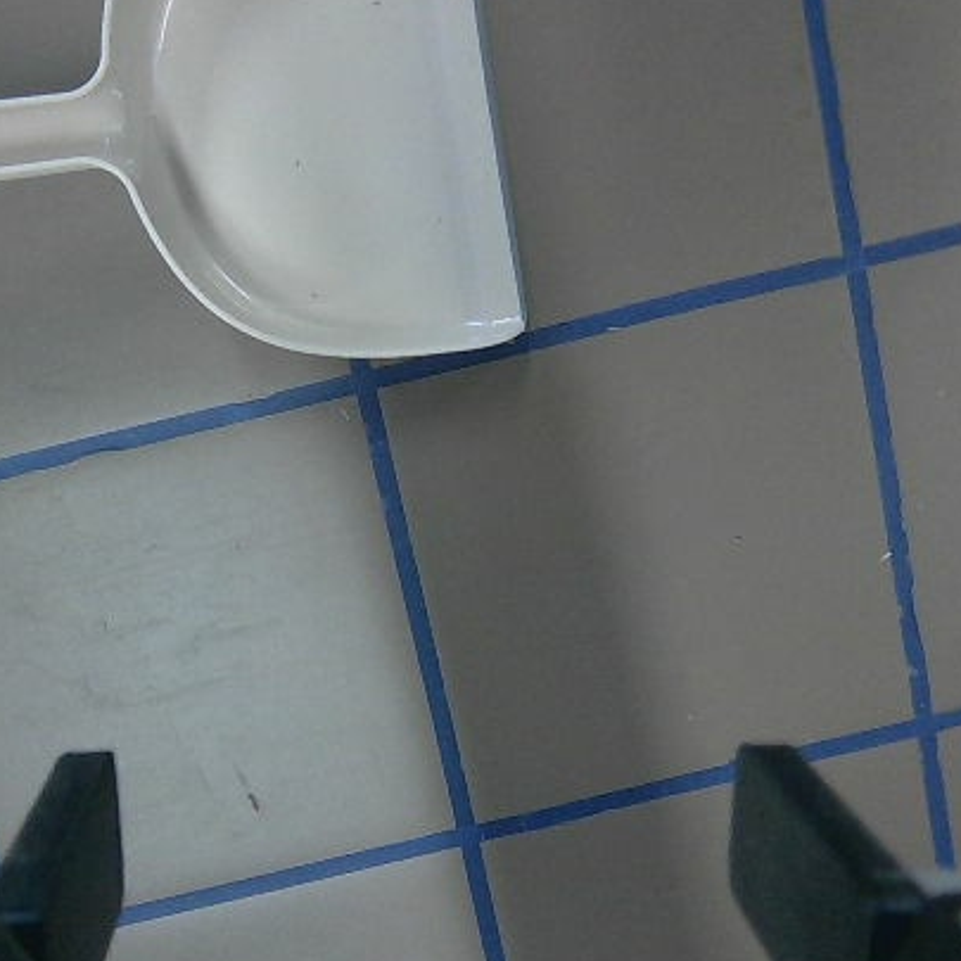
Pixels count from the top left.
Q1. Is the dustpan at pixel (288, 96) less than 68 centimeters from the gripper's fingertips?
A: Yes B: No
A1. A

